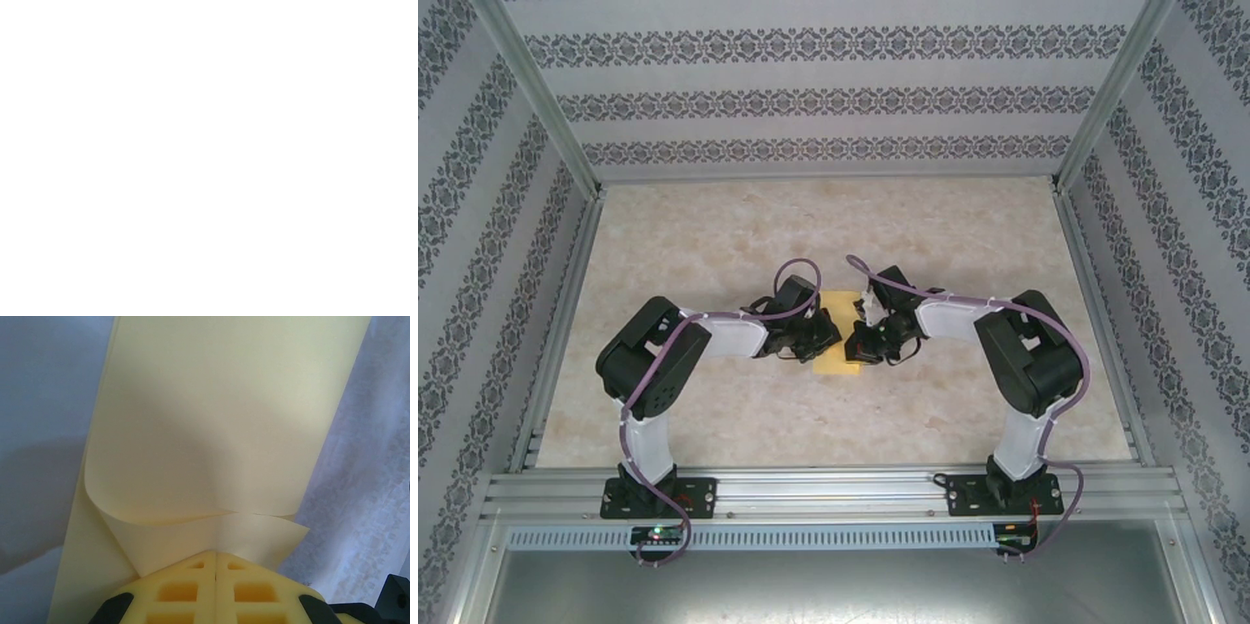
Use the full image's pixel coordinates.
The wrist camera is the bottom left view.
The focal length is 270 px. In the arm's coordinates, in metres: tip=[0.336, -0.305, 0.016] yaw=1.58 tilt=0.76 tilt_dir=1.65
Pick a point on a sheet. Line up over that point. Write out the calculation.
Sheet: at (225, 411)
Where the gripper would land: (212, 563)
Error right in the picture ~ 0.004 m
Error up in the picture ~ 0.053 m
Picture right, in the arm's axes = (cos(yaw), sin(yaw)) = (cos(1.58), sin(1.58)) = (-0.009, 1.000)
Picture up, in the arm's axes = (-sin(yaw), cos(yaw)) = (-1.000, -0.009)
Move = error right * picture right + error up * picture up = 0.004 * (-0.009, 1.000) + 0.053 * (-1.000, -0.009) = (-0.053, 0.004) m
New position = tip + move = (0.336, -0.305) + (-0.053, 0.004) = (0.283, -0.301) m
Distance to move = sqrt((-0.053)**2 + 0.004**2) = 0.053 m
Lined up already (within 0.02 m)? 0.053 >= 0.02, so no
